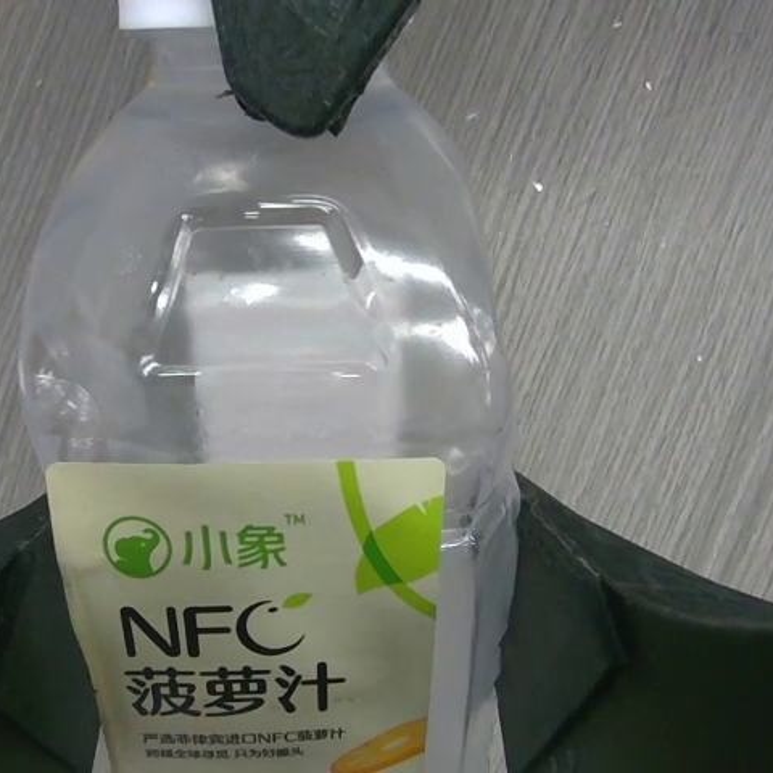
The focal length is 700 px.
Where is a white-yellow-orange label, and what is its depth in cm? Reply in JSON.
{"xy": [248, 570], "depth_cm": 8.9}
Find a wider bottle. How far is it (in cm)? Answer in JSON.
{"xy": [263, 330], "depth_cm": 8.9}
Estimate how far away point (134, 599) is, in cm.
9.0
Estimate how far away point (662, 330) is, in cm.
23.0
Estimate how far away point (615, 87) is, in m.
0.233
